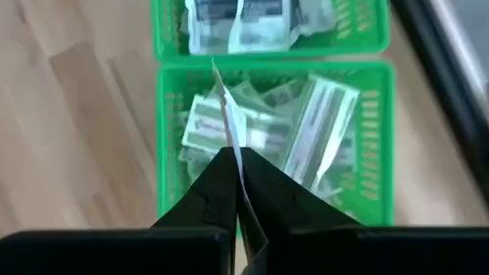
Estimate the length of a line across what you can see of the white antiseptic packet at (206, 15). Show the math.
True size ≈ 3.5 cm
Edge pixels: (188, 15), (235, 15)
Size in pixels = 235 - 188 = 47 px
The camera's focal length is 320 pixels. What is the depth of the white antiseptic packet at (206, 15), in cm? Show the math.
Depth = focal length × true size / size in pixels = 320 × 3.5 / 47 = 23.8 cm
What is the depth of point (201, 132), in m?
0.218
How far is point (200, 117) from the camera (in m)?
0.219
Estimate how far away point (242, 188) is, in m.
0.086
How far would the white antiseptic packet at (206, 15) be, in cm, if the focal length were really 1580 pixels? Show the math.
Depth = focal length × true size / size in pixels = 1580 × 3.5 / 47 = 117.7 cm
